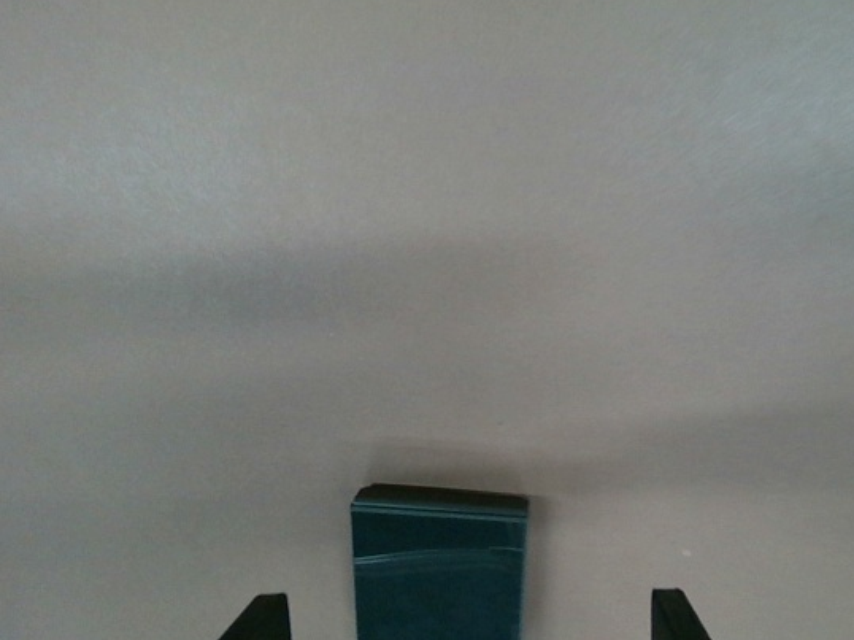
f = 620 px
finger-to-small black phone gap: 8.6 centimeters
